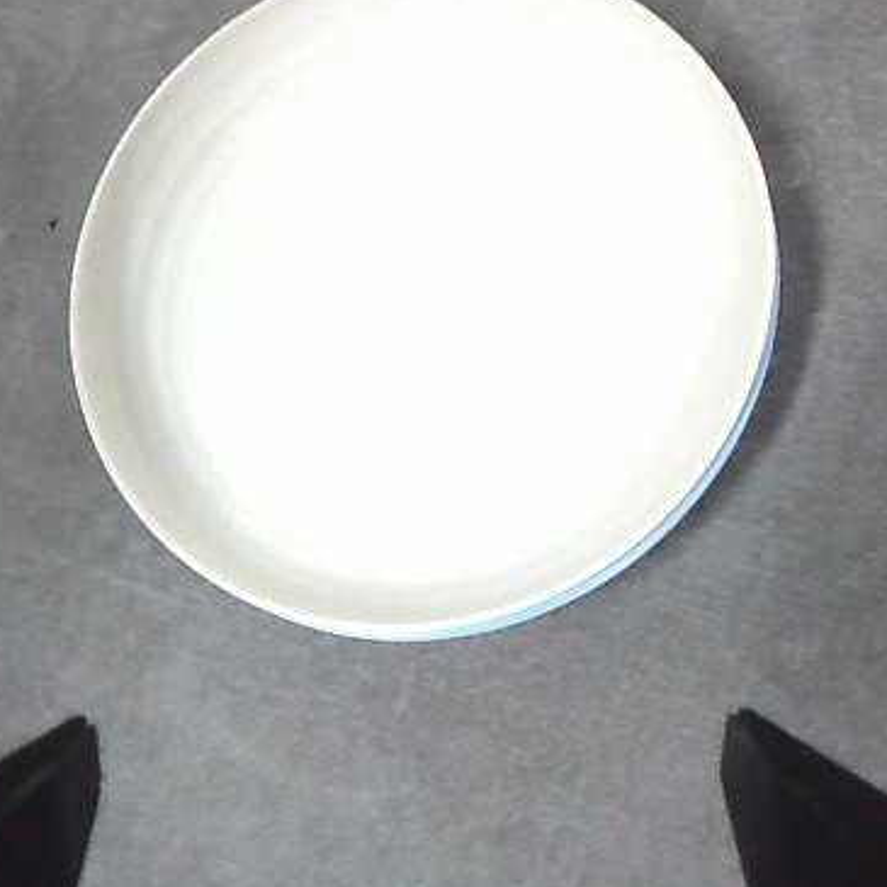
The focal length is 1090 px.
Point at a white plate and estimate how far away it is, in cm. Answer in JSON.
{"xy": [426, 297], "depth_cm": 33.9}
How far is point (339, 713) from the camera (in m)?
0.322
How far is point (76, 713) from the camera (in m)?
0.342
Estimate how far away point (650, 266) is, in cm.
32.1
